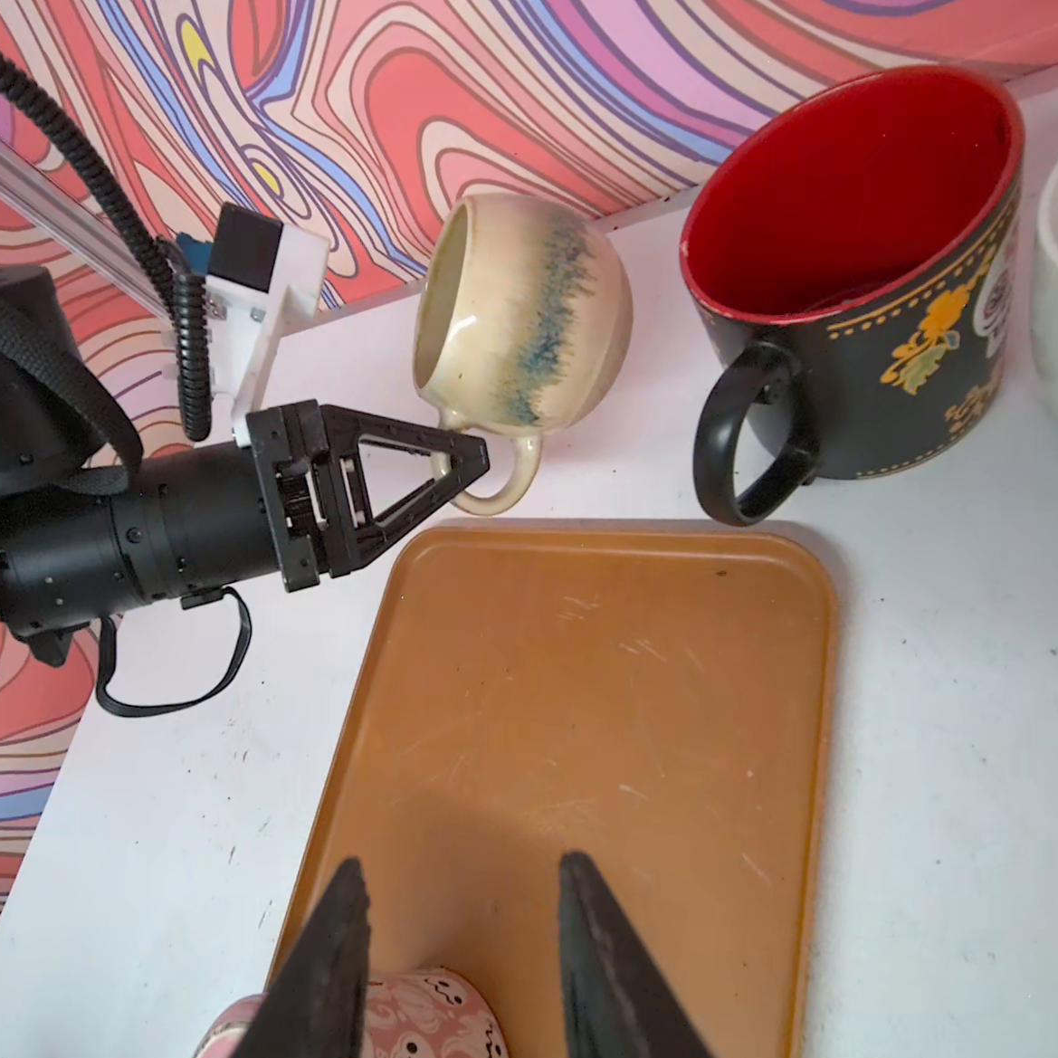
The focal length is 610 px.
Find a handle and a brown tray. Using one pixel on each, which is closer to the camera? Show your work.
Handle: pixel (761, 378), depth ≈ 21.5 cm
Brown tray: pixel (592, 695), depth ≈ 31.4 cm
Depths: 21.5 < 31.4
Closer: handle
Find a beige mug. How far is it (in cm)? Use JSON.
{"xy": [526, 296], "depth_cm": 24.3}
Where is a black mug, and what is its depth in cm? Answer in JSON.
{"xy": [876, 382], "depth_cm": 21.9}
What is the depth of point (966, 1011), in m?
0.199
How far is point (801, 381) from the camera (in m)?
0.225
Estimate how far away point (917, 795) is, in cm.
22.6
